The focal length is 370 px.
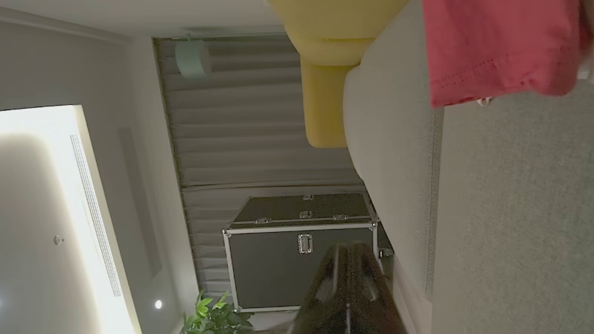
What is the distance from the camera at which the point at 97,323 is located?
2.964 metres

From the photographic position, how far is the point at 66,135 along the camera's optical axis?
9.905ft

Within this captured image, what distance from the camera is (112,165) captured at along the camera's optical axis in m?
3.428

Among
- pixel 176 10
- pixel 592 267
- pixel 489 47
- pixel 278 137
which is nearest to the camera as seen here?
pixel 592 267

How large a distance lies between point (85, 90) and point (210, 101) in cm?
102.5

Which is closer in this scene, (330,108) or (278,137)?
(330,108)

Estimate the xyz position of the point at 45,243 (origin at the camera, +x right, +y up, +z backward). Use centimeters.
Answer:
(-172.9, -53.8, -268.1)

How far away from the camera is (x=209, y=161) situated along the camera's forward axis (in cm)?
393.4

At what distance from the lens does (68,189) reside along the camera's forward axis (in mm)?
2982

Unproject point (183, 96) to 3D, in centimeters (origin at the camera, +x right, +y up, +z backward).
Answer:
(-107.2, 65.8, -383.1)

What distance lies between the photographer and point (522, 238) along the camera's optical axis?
0.190 m

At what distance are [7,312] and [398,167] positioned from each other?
2.656m

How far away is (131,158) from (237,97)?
1147mm

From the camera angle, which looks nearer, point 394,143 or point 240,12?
point 394,143

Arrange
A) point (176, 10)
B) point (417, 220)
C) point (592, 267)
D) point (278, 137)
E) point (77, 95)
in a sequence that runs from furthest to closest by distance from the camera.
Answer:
point (278, 137) → point (77, 95) → point (176, 10) → point (417, 220) → point (592, 267)

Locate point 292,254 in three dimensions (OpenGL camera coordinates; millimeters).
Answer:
(-34, -669, -2790)

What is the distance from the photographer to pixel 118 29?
3.248 metres

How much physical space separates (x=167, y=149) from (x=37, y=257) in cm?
159.3

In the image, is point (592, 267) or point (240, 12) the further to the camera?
point (240, 12)

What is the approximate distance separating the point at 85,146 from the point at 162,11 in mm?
1231

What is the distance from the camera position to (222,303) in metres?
3.508

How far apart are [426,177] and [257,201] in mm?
3011

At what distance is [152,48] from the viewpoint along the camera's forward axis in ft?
12.266
